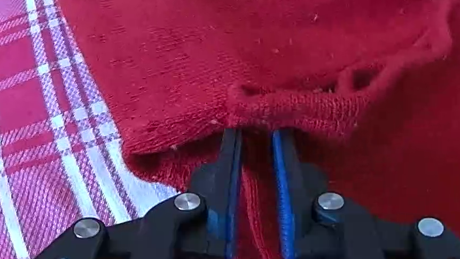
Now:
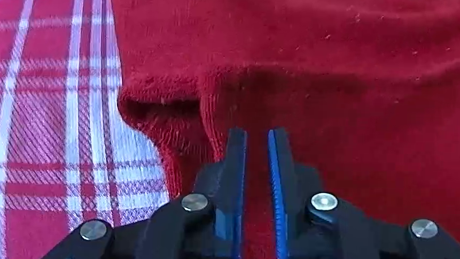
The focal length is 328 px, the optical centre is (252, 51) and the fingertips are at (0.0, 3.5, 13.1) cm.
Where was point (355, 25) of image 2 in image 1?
out of view
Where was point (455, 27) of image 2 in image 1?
out of view
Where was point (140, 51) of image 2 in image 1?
[126, 90]
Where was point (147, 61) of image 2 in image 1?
[138, 100]
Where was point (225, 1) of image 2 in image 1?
[197, 4]
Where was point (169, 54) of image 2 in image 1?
[159, 85]
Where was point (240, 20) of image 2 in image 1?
[220, 22]
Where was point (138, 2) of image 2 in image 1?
[103, 30]
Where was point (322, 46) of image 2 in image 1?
[314, 30]
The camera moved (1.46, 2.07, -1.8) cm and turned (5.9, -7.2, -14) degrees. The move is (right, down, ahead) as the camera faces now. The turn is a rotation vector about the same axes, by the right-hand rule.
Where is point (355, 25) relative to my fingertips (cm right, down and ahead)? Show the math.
Match in image 1: out of view, so can't triangulate
Depth by eye ≈ 20.9 cm
Right of the camera ≈ 6.8 cm
Down from the camera ≈ -1.7 cm
From the fingertips = (right, down, depth) - fingertips = (6.8, -1.7, 20.9) - (0.0, 3.5, 13.1) = (6.8, -5.2, 7.8) cm
Would closing now pinch that exact spot? no
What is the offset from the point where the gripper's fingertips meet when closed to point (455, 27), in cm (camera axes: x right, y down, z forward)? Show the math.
Match in image 1: out of view, so can't triangulate
Depth by eye ≈ 24.9 cm
Right of the camera ≈ 18.0 cm
Down from the camera ≈ -2.1 cm
From the fingertips = (right, down, depth) - fingertips = (18.0, -2.1, 24.9) - (0.0, 3.5, 13.1) = (18.0, -5.6, 11.8) cm
Would closing now pinch that exact spot? no
